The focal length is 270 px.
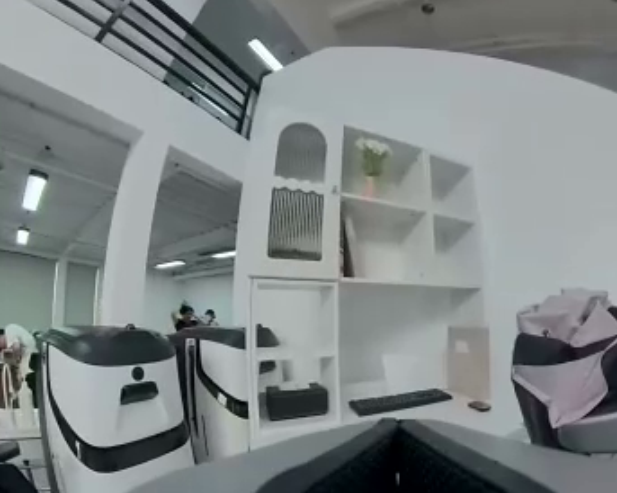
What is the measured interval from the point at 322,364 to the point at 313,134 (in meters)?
0.897

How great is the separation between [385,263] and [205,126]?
79.96 inches

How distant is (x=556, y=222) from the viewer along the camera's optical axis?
91.9 cm

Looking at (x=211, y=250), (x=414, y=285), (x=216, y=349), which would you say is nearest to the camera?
(x=414, y=285)

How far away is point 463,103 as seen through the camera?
1.484 meters

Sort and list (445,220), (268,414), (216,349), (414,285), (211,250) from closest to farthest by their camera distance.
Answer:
(268,414) → (414,285) → (445,220) → (216,349) → (211,250)

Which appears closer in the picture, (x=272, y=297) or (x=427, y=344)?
(x=427, y=344)

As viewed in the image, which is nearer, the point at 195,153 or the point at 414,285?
the point at 414,285

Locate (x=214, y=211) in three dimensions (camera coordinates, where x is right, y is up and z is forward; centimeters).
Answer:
(-135.7, 51.6, 409.7)

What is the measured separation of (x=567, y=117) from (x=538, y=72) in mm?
493

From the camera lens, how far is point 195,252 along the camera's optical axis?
19.934ft

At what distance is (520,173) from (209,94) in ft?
9.401

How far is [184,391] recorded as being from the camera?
1473 millimetres

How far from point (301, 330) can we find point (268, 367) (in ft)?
1.052

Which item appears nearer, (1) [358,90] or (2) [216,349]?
(2) [216,349]

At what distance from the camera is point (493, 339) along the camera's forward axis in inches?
37.14

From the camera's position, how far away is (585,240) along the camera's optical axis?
0.817 m

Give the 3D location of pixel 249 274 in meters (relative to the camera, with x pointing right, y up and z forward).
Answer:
(-0.191, -0.086, 0.893)

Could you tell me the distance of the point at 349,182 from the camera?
1.238 m

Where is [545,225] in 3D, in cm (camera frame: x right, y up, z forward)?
(106.5, 14.0, 94.3)

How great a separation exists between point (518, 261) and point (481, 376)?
55.5cm

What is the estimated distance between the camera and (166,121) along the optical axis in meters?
2.081

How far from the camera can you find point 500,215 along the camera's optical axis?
42.77 inches
